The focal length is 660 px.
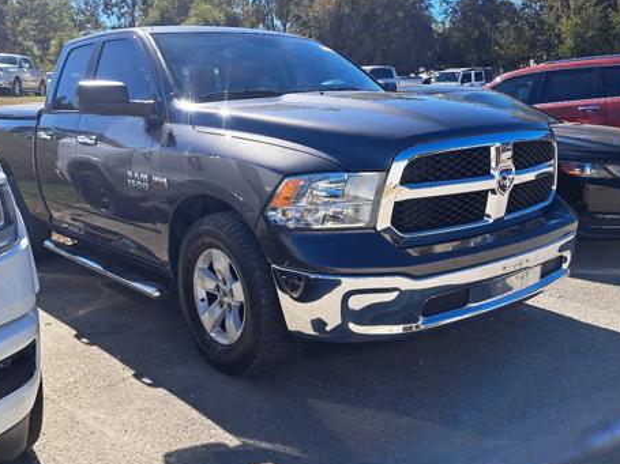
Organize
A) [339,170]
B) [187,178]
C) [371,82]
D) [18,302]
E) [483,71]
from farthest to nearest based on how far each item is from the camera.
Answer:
[483,71]
[371,82]
[187,178]
[339,170]
[18,302]

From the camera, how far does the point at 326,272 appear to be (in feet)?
9.26

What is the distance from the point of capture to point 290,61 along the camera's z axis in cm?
440

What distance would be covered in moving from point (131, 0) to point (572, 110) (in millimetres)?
74780

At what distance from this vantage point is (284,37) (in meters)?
4.74

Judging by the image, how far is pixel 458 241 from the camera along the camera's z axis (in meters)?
3.07

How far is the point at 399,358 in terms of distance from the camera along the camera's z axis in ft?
12.2

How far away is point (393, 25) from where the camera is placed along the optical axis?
41.5 metres

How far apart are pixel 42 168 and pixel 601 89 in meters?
6.39

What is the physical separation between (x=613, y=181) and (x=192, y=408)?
390 cm

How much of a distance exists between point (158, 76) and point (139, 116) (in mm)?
257

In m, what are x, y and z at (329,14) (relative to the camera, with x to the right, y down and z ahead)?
(1.22, -13.92, 41.85)

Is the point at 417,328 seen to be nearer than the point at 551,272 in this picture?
Yes

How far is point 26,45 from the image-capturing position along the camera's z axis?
63773mm

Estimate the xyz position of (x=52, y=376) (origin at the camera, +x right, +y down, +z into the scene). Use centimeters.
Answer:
(-141, 79, 363)

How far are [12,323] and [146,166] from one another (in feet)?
5.55

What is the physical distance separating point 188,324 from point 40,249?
301cm

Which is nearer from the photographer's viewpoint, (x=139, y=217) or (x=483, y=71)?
(x=139, y=217)

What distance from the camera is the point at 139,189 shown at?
387 cm

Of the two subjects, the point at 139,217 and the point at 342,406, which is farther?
the point at 139,217

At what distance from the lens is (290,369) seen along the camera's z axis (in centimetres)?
362

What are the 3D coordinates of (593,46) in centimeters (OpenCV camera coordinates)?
(1426, -933, 3309)

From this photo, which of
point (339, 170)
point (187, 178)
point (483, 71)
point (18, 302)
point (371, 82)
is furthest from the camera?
point (483, 71)
